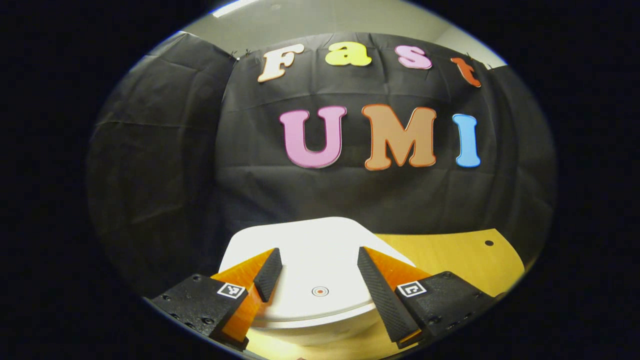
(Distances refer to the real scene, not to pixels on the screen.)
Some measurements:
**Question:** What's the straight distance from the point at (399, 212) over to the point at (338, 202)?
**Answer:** 11.0 in

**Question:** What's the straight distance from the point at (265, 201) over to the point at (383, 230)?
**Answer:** 23.8 in

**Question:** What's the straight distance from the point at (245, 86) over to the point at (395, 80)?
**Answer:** 31.6 in

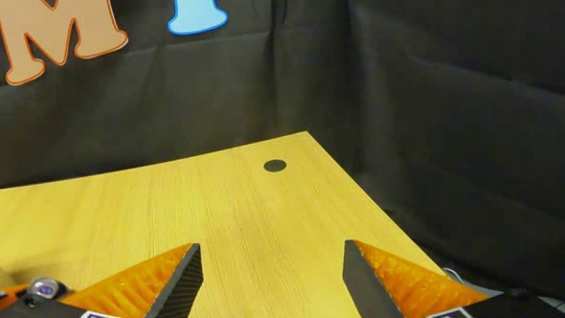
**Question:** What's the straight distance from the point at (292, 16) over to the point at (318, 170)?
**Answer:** 20.5 in

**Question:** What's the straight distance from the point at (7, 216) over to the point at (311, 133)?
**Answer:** 40.6 in

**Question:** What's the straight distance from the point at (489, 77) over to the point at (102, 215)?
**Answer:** 41.2 in

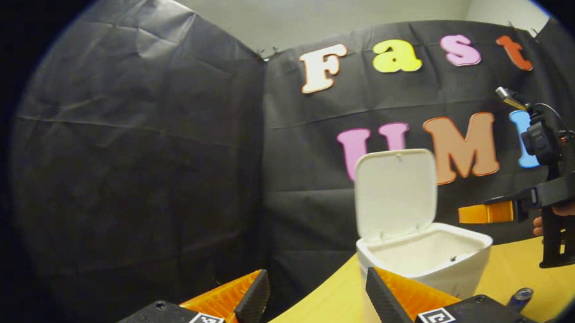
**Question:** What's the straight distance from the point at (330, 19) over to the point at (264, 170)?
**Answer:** 44.5 in

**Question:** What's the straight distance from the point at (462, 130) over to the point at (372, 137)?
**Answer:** 15.4 in

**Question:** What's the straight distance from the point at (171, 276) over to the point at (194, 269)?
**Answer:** 3.7 in

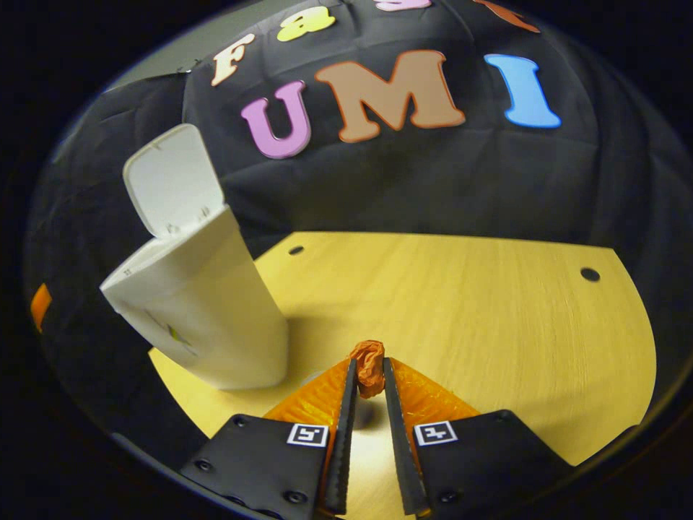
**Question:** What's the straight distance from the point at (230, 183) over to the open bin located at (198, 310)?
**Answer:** 35.0 in

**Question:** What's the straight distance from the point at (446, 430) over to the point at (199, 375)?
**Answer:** 15.3 in

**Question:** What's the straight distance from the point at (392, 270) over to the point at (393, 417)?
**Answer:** 20.1 in

